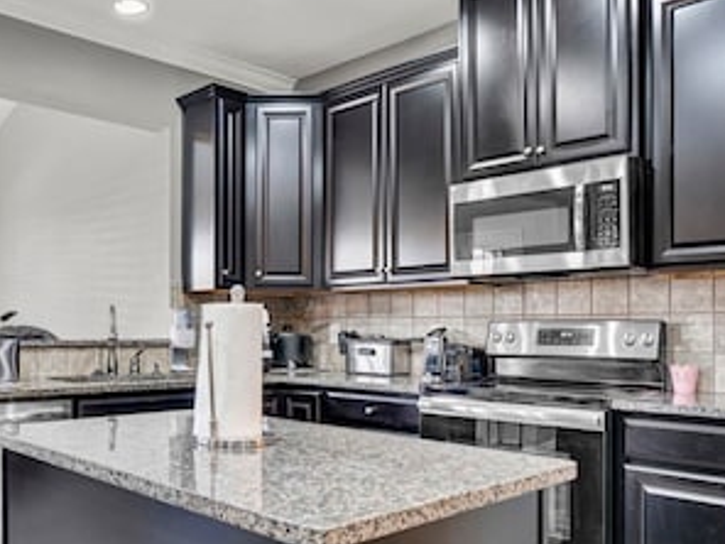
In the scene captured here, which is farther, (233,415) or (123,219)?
(123,219)

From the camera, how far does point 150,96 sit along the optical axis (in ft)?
14.1

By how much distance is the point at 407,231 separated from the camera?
3.79m

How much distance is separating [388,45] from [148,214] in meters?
1.79

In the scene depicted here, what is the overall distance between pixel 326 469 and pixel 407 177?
8.38 feet

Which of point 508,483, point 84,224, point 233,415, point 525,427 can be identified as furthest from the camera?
point 84,224

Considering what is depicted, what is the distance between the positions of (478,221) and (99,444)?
2.15 meters

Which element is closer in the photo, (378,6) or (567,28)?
(567,28)

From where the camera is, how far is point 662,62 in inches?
115

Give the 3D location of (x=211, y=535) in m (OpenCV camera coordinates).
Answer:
(-0.26, 0.45, 1.26)

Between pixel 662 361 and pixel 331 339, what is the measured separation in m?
1.90

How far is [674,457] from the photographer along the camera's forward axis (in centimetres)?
265

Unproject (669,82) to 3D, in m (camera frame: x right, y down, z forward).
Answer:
(1.04, -0.66, 2.91)

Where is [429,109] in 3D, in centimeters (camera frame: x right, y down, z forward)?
(29, -76, 373)

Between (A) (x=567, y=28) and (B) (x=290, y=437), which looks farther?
(A) (x=567, y=28)

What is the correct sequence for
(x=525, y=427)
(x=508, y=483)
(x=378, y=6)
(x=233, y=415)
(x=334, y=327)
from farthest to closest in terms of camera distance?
(x=334, y=327) → (x=378, y=6) → (x=525, y=427) → (x=233, y=415) → (x=508, y=483)

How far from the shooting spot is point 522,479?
1361 mm

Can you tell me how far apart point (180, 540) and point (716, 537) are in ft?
6.27

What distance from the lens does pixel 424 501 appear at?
1170 millimetres

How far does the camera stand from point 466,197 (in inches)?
133

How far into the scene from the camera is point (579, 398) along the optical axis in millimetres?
2903

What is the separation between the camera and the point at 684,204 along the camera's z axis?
2878 mm

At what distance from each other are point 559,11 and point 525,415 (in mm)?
1530
